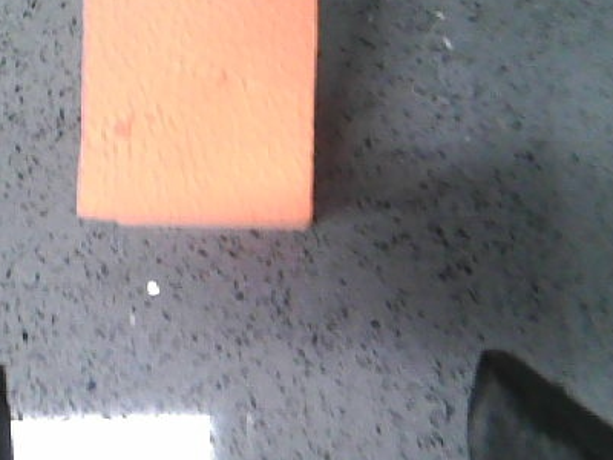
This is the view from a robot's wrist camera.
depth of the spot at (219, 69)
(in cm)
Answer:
About 18.8cm from the camera.
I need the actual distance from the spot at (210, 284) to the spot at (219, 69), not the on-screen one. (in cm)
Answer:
8.2cm
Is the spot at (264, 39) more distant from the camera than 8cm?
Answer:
yes
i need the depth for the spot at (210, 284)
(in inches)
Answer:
Close to 9.7in.
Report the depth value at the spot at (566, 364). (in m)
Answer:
The camera is 0.249m from the spot at (566, 364).
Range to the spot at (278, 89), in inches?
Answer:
Somewhere near 7.4in.
